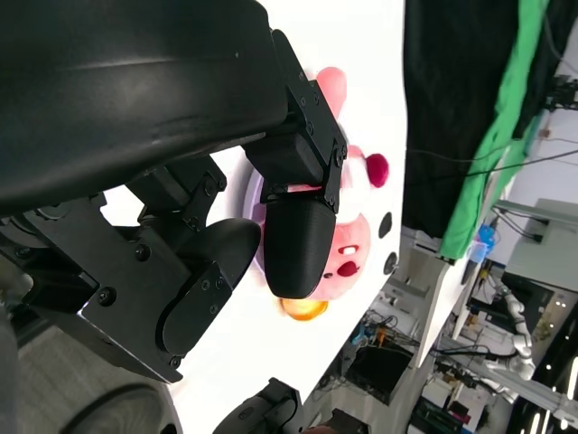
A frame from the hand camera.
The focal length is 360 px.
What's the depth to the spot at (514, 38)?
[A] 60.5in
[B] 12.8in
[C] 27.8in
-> C
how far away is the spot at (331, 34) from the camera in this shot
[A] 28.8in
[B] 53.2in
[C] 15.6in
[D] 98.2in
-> C
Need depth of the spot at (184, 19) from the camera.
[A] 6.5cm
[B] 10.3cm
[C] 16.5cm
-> A
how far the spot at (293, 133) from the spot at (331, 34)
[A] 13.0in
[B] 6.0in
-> A
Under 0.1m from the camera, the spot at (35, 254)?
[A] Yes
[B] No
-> A
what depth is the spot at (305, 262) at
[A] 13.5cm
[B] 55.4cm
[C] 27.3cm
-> A
